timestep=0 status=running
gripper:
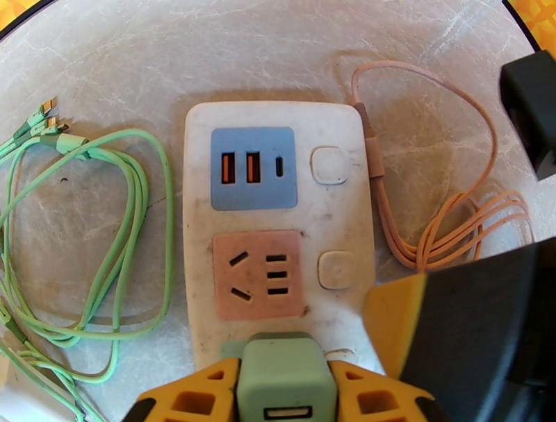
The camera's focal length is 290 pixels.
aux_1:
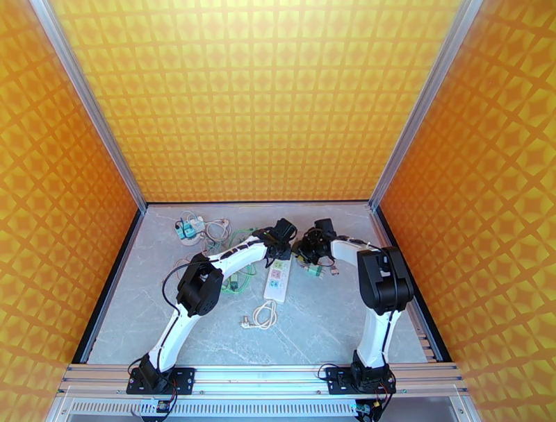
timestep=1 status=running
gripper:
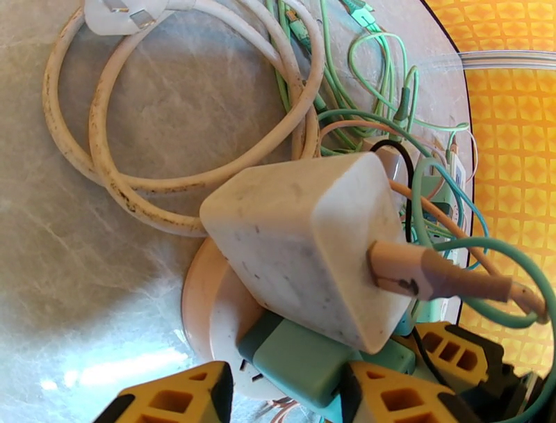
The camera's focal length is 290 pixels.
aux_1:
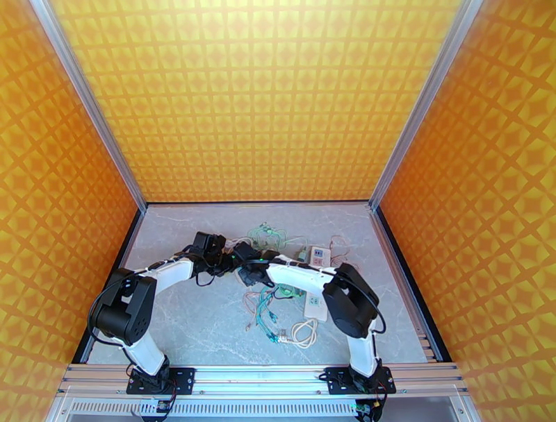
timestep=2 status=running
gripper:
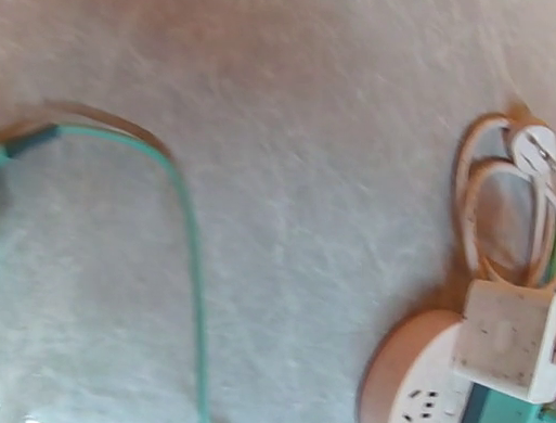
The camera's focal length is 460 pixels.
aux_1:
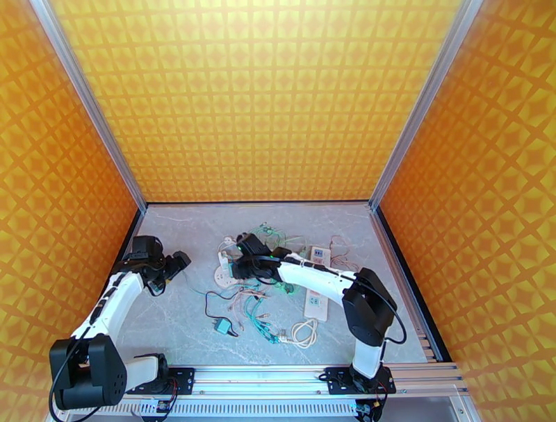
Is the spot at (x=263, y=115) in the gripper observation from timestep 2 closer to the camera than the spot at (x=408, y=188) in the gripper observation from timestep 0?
Nope
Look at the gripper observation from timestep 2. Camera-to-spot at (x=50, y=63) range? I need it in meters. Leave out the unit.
0.158
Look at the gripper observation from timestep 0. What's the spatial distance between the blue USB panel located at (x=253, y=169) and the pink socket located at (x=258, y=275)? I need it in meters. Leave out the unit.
0.040
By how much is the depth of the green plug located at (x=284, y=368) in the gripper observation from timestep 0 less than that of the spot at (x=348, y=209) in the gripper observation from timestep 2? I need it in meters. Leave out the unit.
0.151
